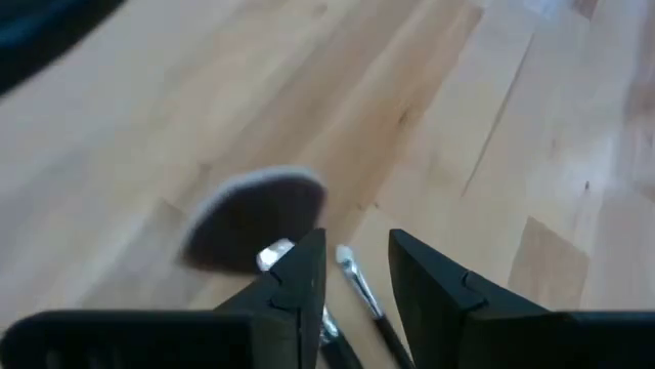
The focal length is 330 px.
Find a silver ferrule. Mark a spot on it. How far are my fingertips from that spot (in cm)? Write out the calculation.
Where the fingertips would meet: pixel (360, 245), depth ≈ 11.0 cm
Silver ferrule: pixel (349, 265), depth ≈ 16.5 cm
Ahead = object depth - fingertip depth = 16.5 - 11.0 = 5.5 cm
Right of the fingertips ≈ 0.0 cm
Down from the fingertips ≈ 2.0 cm
Total distance = √(ahead² + right² + down²) = √(5.5² + 0.0² + 2.0²) = 5.9 cm
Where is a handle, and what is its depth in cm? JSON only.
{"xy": [399, 352], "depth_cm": 15.6}
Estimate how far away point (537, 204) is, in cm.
20.9
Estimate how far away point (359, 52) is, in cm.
21.6
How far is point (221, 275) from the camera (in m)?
0.149
